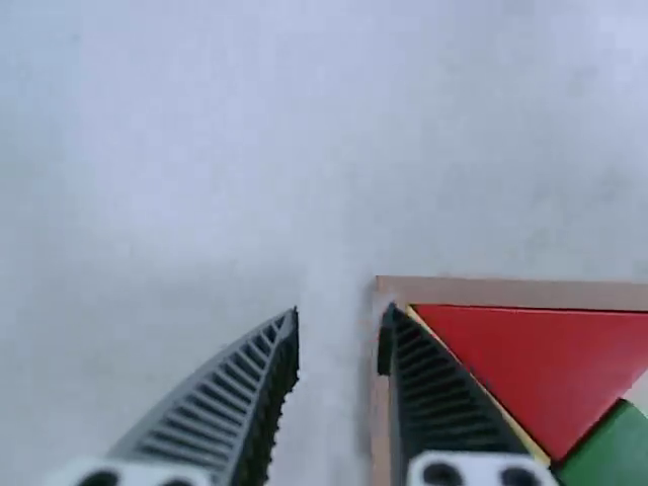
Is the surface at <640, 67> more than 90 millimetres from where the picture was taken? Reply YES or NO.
YES
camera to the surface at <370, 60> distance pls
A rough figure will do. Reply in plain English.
The depth is 173 millimetres.
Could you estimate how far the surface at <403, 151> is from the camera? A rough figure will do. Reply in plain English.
It's about 168 millimetres away.
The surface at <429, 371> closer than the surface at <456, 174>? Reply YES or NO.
YES
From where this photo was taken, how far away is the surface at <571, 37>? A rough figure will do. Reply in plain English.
It's about 173 millimetres away.
